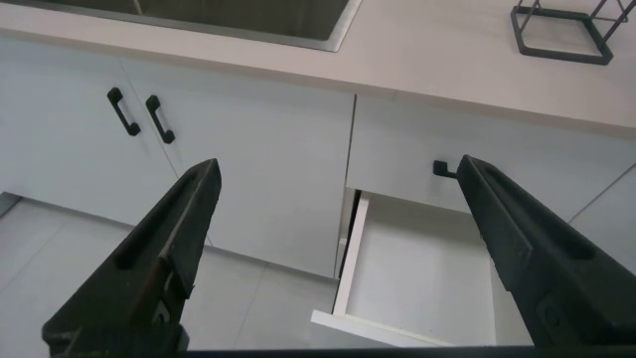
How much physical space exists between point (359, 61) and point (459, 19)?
0.881 ft

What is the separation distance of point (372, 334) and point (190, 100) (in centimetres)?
47.2

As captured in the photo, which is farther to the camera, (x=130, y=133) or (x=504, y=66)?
(x=130, y=133)

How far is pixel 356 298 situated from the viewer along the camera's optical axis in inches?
26.30

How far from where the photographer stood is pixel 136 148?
0.701 metres

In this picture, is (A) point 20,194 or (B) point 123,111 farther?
(A) point 20,194

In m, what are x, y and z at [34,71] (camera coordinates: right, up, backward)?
(-0.516, 0.205, -0.593)

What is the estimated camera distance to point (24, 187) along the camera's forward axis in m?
1.040

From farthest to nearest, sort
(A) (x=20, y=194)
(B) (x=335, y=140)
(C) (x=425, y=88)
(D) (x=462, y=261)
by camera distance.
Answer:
(A) (x=20, y=194)
(D) (x=462, y=261)
(B) (x=335, y=140)
(C) (x=425, y=88)

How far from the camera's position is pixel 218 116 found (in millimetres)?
560

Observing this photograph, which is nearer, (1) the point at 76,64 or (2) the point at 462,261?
(1) the point at 76,64

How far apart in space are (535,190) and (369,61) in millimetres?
335

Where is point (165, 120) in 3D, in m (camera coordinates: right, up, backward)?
(-0.279, 0.115, -0.603)

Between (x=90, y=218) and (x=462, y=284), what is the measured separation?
123.3 centimetres

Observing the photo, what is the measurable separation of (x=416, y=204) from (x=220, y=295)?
666 mm

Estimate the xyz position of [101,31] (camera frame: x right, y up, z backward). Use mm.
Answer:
(-330, 234, -499)

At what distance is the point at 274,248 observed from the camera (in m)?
0.902

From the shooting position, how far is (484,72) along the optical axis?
475 millimetres

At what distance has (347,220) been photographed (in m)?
0.714

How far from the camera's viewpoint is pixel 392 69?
0.462 metres

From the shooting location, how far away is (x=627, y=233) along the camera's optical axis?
1.764 ft

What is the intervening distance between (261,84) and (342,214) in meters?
0.337

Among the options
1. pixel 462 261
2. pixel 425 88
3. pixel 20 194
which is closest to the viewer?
pixel 425 88
